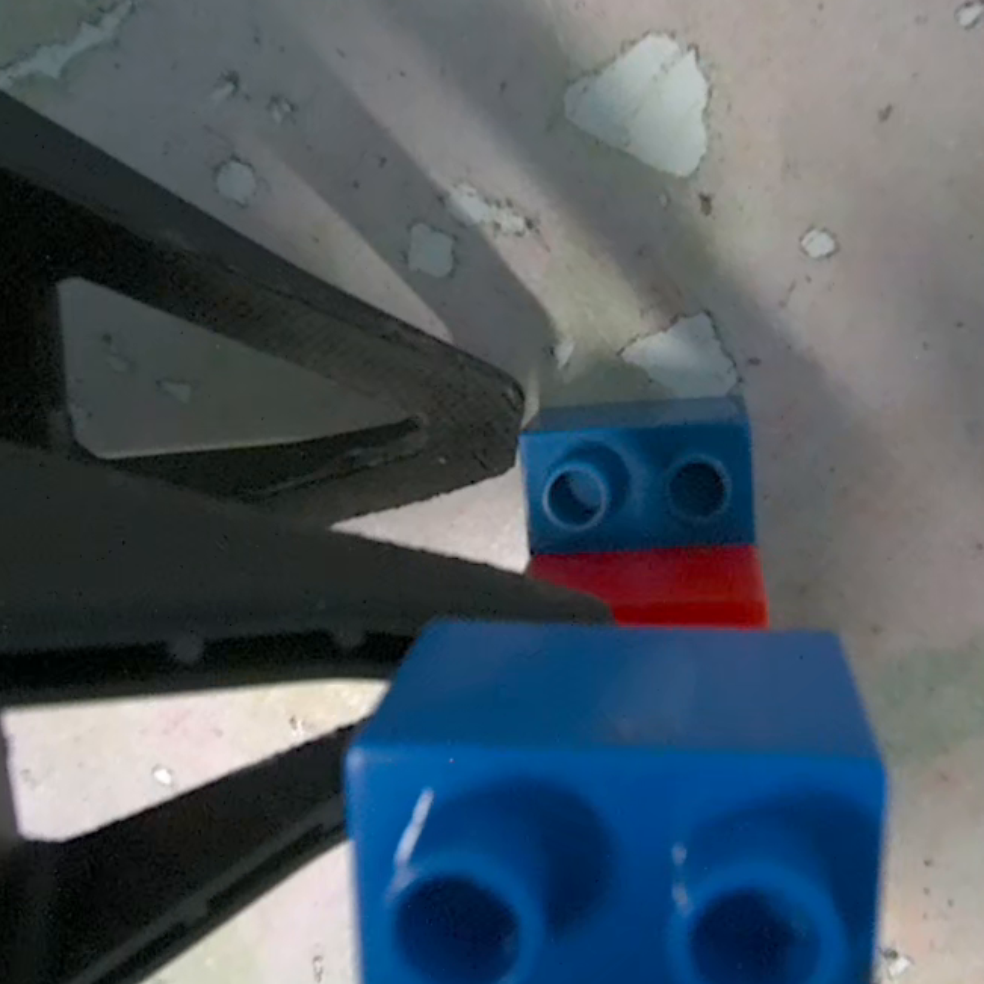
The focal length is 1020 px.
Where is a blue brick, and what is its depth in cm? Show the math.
Position in the image: (637, 478)
Opposite edges: (524, 481), (752, 470)
Span in pixels = √((752 − 524)² + (481 − 470)²) = 228 px
Real span ≈ 3.0 cm
Distance from the camera = focal length × real span / span in pixels = 1020 × 3.0 / 228 = 13.4 cm
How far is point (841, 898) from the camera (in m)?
0.063
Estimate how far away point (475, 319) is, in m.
0.157
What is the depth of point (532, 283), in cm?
15.6
